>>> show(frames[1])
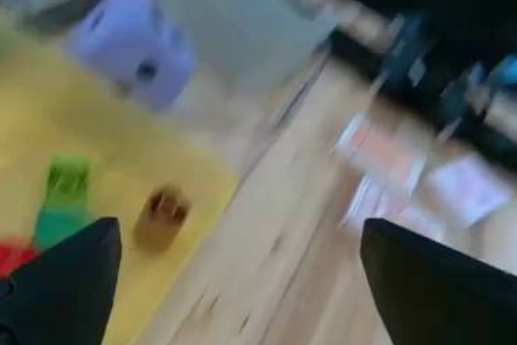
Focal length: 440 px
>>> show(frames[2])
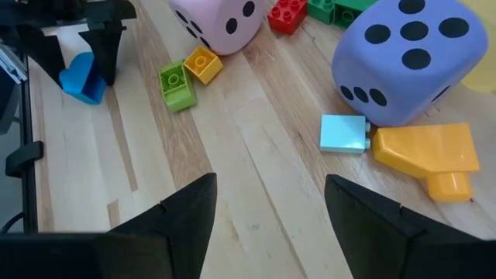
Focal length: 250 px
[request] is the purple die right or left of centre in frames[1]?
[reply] left
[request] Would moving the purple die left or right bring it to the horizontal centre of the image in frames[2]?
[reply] left
